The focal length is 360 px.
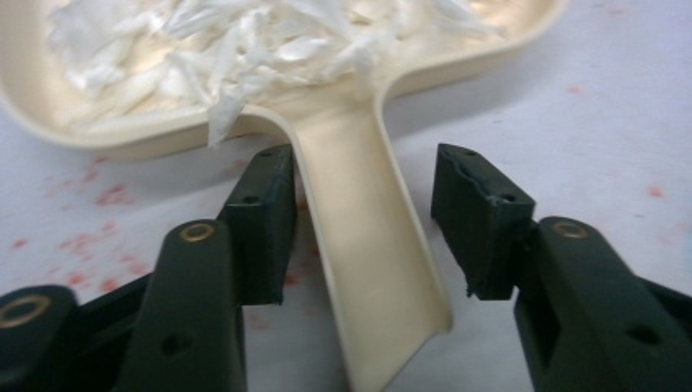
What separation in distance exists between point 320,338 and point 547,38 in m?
0.130

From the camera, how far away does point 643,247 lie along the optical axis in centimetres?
11.0

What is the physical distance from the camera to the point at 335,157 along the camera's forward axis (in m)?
0.103

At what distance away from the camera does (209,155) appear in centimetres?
11.6

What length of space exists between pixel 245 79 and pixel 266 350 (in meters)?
0.077

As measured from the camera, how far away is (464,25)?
11.9 centimetres

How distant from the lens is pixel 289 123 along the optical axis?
10.2cm

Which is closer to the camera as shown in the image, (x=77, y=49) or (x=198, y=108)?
(x=198, y=108)

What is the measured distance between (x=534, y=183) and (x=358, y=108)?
6.3 centimetres

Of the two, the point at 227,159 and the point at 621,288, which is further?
the point at 227,159

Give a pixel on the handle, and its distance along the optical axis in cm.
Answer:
[359, 245], 9.6 cm

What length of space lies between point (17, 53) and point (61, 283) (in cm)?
7.9

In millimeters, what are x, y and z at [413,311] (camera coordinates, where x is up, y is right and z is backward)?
(-31, 18, -94)

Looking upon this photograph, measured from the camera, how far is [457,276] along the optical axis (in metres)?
0.106

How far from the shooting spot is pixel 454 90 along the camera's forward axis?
12.2 cm

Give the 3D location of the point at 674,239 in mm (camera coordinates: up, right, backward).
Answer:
(-14, 104, -111)

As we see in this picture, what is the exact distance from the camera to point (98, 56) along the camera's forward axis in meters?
0.117

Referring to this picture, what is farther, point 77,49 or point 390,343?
point 77,49
